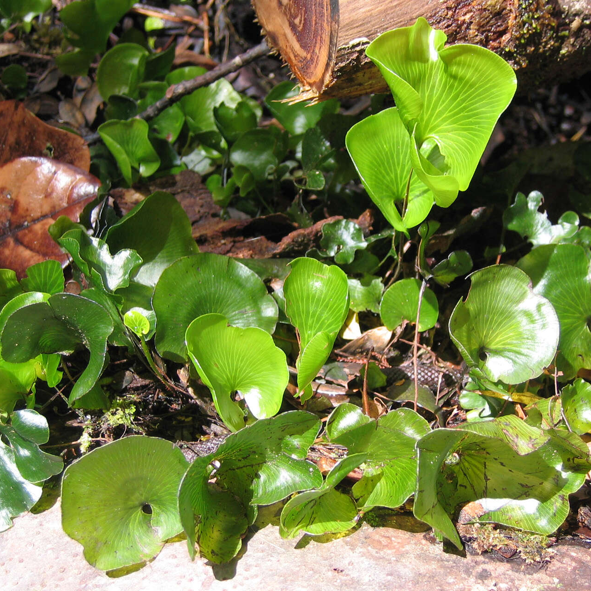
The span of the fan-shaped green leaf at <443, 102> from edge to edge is 7.4 centimetres.
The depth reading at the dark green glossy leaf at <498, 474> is 33.0 centimetres.
